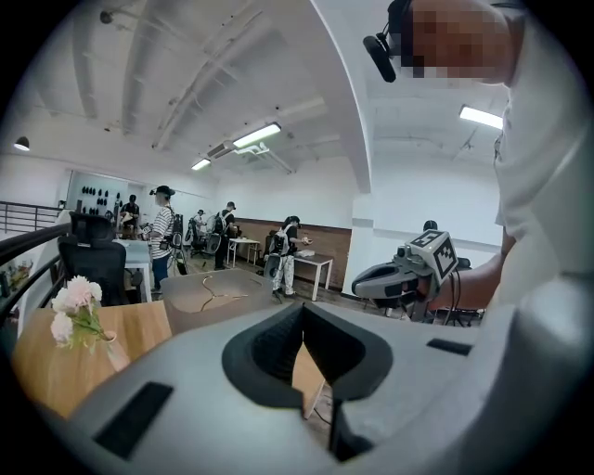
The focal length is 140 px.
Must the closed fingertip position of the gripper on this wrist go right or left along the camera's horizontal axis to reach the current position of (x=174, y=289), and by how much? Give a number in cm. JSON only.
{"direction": "left", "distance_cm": 45.4}

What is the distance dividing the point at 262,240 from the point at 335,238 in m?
2.119

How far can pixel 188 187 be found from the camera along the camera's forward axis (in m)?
4.365

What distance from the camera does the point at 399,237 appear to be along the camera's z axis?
244.9cm

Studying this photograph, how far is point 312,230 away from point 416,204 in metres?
2.360

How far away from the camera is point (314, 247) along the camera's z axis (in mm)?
3414

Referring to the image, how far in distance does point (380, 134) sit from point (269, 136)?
238.4 cm

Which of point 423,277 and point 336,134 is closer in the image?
point 423,277

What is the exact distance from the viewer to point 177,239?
143.0 centimetres

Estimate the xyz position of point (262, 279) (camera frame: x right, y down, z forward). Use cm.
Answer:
(-15.9, 19.3, 58.5)

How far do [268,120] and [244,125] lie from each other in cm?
64.1

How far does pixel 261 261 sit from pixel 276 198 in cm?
180.6

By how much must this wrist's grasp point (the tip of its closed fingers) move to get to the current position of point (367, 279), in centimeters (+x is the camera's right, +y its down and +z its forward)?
(11.3, 2.5, 12.0)

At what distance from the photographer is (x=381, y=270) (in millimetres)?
237

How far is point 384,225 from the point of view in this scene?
8.435ft

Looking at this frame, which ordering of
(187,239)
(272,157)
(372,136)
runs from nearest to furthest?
(372,136) → (272,157) → (187,239)

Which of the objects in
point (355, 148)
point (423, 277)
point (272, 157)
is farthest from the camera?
point (272, 157)

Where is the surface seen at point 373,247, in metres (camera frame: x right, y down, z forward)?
(1.541, 0.243, 2.690)

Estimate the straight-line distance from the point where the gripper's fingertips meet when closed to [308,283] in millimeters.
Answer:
3300

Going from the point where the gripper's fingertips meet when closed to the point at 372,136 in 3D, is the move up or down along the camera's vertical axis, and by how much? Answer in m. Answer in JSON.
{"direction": "up", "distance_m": 1.879}

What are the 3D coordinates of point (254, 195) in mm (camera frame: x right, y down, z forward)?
(-1394, -1280, 4251)

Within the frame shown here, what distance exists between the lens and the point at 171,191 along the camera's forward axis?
4.520ft

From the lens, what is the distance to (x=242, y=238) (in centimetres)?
404.2

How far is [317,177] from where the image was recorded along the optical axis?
11.091 ft

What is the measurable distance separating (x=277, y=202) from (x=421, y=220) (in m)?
3.471

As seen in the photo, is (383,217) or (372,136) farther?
(383,217)

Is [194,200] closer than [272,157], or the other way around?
[272,157]
